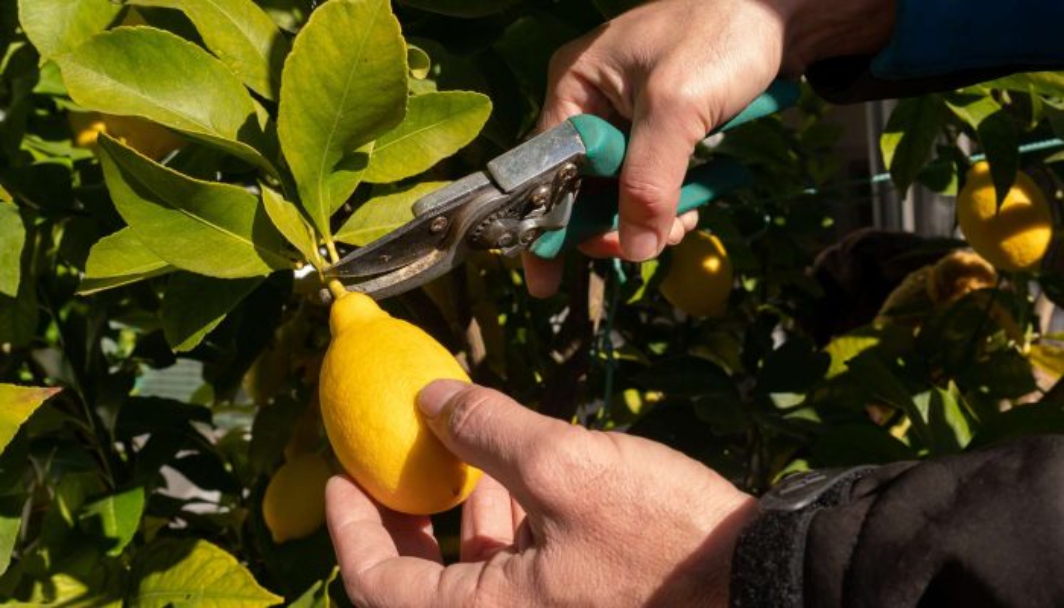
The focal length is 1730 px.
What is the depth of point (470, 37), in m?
0.820
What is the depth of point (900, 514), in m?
0.585
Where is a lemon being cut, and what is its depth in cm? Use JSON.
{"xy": [386, 408], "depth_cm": 66.6}
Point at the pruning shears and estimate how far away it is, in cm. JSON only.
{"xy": [531, 204], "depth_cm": 73.7}
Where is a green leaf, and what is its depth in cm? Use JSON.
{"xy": [164, 87], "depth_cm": 65.9}
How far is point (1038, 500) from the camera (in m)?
0.570
